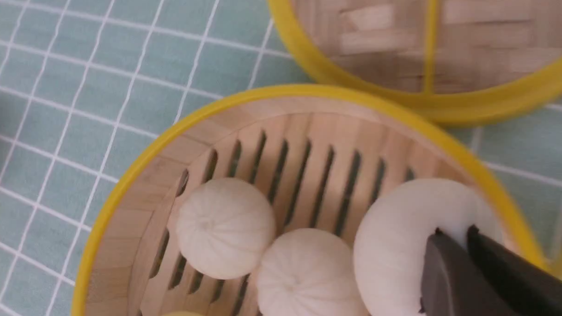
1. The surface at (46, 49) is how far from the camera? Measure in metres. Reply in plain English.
The surface at (46, 49) is at a depth of 0.377 m.
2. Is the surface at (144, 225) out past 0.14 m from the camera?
yep
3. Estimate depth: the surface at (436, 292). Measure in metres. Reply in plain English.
From the lens, the surface at (436, 292) is about 0.100 m away.
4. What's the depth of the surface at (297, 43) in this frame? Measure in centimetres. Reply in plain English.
Looking through the camera, the surface at (297, 43) is about 26.3 cm away.
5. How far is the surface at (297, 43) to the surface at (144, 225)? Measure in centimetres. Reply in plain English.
The Euclidean distance from the surface at (297, 43) to the surface at (144, 225) measures 14.6 cm.
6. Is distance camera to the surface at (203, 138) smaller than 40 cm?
yep
